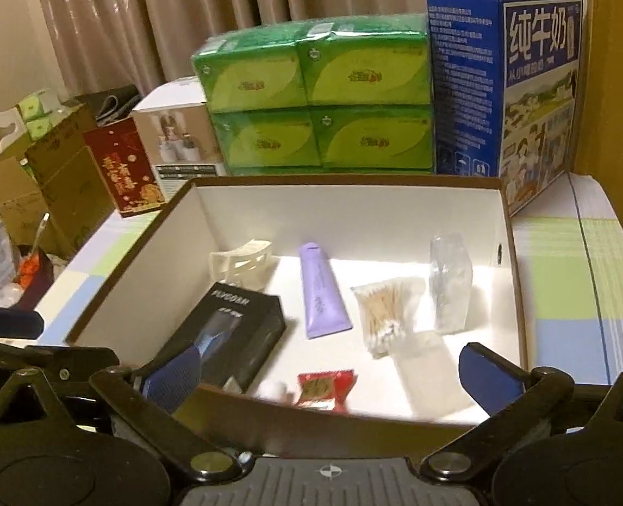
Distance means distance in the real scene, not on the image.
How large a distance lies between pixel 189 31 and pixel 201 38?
54 mm

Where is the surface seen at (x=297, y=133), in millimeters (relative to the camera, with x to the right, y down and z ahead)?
(-17, -138, 460)

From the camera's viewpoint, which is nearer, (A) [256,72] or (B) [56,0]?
(A) [256,72]

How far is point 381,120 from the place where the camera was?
16.46 inches

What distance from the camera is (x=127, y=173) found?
576 millimetres

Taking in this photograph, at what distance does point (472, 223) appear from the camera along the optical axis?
0.384 m

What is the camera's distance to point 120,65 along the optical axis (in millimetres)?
1455

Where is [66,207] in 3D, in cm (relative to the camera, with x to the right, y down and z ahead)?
(-76.2, -13.8, 109.3)

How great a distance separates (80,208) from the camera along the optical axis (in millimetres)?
1150

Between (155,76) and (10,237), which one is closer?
(10,237)

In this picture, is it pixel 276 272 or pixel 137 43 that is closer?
pixel 276 272

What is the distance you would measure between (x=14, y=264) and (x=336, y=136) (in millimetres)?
1076

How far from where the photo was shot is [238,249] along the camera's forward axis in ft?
1.500

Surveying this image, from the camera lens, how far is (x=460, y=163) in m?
0.438

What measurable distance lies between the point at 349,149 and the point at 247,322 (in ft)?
0.744

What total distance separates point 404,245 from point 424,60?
0.196 m

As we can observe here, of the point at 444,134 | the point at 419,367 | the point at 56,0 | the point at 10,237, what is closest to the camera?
the point at 419,367

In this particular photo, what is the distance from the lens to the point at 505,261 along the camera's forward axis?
31.4 centimetres

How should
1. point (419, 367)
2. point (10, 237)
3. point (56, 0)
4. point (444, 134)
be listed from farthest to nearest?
point (56, 0) > point (10, 237) > point (444, 134) > point (419, 367)

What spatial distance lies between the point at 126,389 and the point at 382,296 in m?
0.323

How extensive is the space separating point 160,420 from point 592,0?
1.952ft

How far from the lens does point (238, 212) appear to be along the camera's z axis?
46.3cm

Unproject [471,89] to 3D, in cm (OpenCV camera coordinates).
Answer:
(16.2, -16.7, 36.7)
